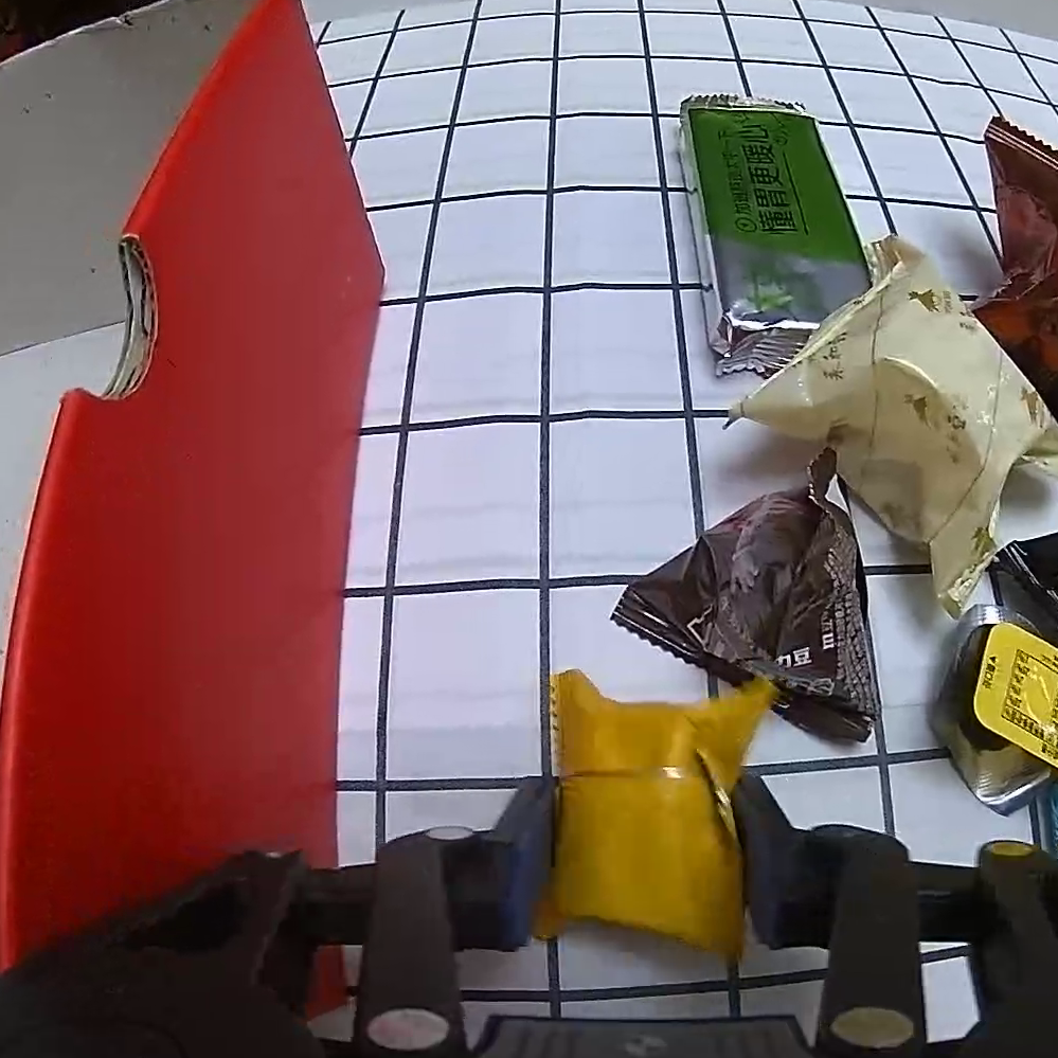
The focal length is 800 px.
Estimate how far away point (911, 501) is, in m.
0.179
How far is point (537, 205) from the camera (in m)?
0.237
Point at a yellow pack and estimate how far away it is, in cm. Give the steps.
Location: (641, 824)
Edge pixels: (635, 929), (661, 703)
Apparent size = √((661 − 635)² + (929 − 703)²) = 227 px
True size ≈ 4.1 cm
Distance from the camera = focal length × true size ÷ apparent size = 800 × 4.1 ÷ 227 = 14.4 cm
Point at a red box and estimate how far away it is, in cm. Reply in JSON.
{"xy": [196, 496], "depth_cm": 11.3}
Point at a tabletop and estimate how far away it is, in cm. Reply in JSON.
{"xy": [482, 347], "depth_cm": 21.5}
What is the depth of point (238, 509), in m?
0.129
